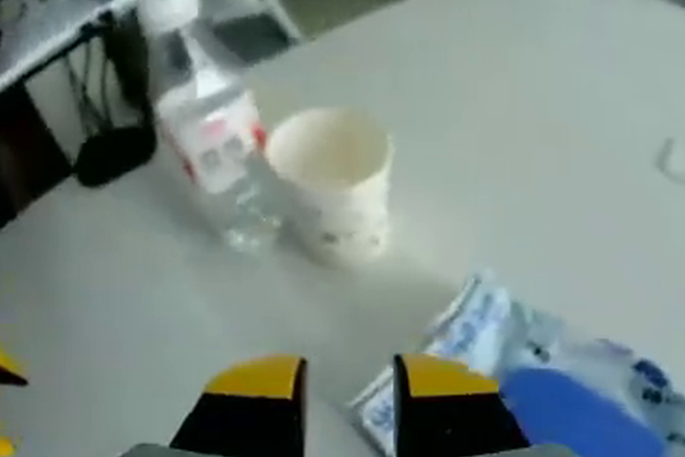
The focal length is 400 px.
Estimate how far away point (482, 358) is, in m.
0.179
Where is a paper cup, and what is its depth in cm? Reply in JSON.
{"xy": [328, 158], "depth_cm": 24.7}
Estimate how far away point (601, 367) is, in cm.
16.0
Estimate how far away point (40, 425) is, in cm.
17.5
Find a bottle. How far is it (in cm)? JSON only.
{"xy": [207, 113], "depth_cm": 19.7}
